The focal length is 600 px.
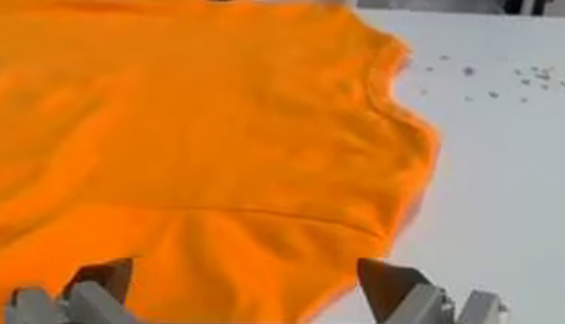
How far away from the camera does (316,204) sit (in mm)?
323

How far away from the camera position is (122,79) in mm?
447

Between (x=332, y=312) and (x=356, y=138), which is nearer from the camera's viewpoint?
(x=332, y=312)

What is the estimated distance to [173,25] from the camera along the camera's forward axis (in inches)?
21.73

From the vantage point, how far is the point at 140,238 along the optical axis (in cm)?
29.1

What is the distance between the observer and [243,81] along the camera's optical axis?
0.45 m

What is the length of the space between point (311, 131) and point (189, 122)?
0.268 ft

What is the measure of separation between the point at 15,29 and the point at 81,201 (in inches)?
11.86

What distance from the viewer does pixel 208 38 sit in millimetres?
525

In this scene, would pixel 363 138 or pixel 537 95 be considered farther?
pixel 537 95

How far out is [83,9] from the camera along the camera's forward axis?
58.5 centimetres

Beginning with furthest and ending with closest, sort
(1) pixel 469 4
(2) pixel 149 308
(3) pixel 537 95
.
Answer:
(1) pixel 469 4 → (3) pixel 537 95 → (2) pixel 149 308

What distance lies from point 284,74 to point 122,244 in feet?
0.74

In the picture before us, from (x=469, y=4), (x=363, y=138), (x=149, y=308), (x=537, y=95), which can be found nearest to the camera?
(x=149, y=308)

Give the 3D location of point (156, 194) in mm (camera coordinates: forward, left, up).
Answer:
(326, 70, -18)

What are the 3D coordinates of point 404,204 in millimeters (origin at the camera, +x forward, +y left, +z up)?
(323, -63, -22)

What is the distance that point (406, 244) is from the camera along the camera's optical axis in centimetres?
30.2

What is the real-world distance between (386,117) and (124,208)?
0.19 meters

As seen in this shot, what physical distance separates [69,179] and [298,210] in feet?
0.43

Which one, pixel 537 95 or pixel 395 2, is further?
pixel 395 2

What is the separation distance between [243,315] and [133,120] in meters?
0.19

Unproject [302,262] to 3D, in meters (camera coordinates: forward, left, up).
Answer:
(0.284, -0.008, -0.047)

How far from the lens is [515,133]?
404 mm
